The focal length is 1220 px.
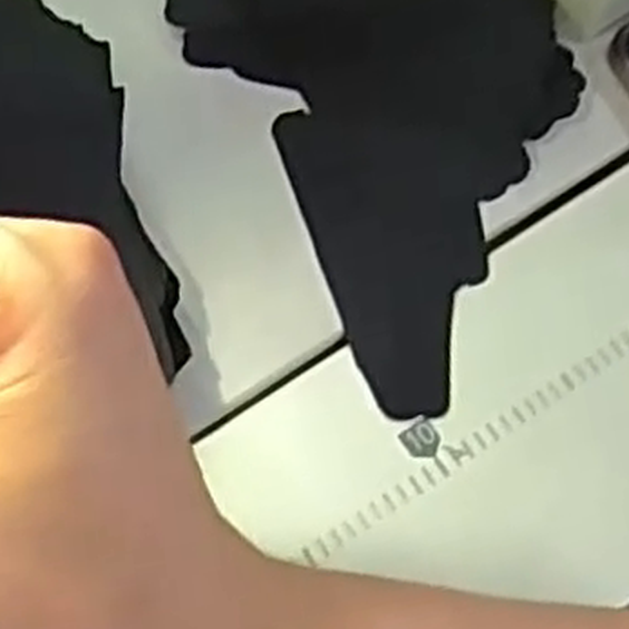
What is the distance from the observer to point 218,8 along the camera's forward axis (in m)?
0.411

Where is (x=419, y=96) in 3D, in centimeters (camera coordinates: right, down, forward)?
(3.5, -7.2, 41.0)

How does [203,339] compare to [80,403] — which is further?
[203,339]

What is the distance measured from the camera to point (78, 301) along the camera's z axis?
19.2 cm

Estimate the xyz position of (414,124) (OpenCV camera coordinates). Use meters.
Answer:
(0.033, -0.063, 0.409)

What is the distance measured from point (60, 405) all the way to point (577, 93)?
0.279m

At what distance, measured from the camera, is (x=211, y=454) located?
0.377 meters

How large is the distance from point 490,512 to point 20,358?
21.6 centimetres

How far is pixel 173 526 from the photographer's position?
19.6 cm

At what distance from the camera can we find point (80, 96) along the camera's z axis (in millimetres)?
378

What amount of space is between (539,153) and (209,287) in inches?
4.74

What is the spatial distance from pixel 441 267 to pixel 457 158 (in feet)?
0.121

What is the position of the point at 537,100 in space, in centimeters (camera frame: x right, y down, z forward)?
(7.3, -7.0, 41.1)

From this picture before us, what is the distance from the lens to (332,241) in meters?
0.401

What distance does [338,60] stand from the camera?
41.2 centimetres

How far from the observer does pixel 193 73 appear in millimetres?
404

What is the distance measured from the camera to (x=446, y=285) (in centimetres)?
40.2

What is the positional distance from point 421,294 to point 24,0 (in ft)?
0.522

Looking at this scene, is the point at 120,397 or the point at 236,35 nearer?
the point at 120,397

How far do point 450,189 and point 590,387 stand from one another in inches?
3.08

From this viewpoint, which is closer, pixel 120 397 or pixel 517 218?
pixel 120 397
